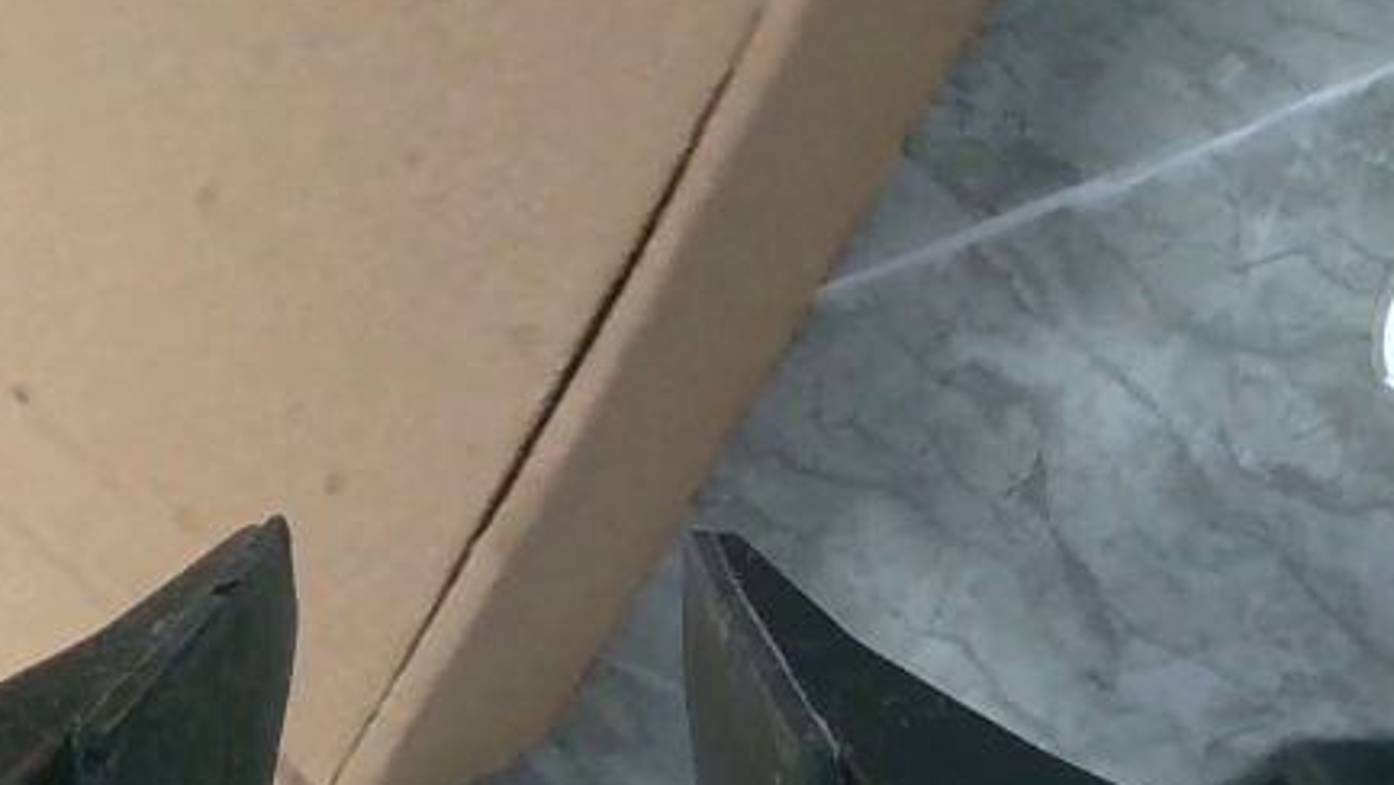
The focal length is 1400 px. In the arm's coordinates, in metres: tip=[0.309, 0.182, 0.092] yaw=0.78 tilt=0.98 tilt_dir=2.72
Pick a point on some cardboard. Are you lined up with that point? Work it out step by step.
Cardboard: at (191, 62)
Spot straight below the gripper: (573, 545)
Gap right in the picture ≈ -0.058 m
Gap up in the picture ≈ 0.065 m
Picture right, in the arm's axes = (cos(yaw), sin(yaw)) = (cos(0.78), sin(0.78)) = (0.711, 0.703)
Picture up, in the arm's axes = (-sin(yaw), cos(yaw)) = (-0.703, 0.711)
Move = gap right × picture right + gap up × picture up = -0.058 × (0.711, 0.703) + 0.065 × (-0.703, 0.711) = (-0.087, 0.005) m
Target = tip + move = (0.309, 0.182) + (-0.087, 0.005) = (0.222, 0.187) m
Distance to move = √((-0.087)² + 0.005²) = 0.087 m
Lined up (within 0.02 m)? 0.087 ≥ 0.02, so no
